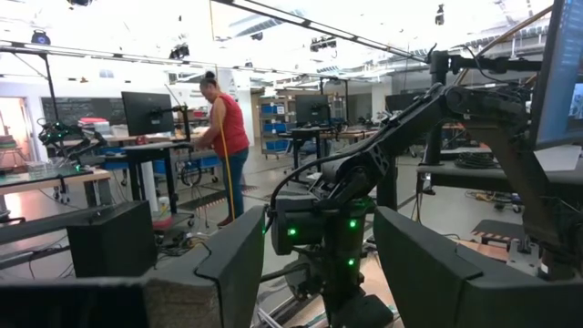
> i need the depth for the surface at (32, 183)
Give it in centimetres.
It's about 210.9 cm away.
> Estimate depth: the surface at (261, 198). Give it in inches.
169.9 in, roughly.
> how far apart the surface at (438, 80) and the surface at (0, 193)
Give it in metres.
About 2.790 m.
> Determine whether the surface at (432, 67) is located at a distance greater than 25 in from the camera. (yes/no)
yes
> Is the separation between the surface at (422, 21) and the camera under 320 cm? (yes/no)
no
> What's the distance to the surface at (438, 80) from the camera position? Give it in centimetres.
Estimated at 100.5 cm.
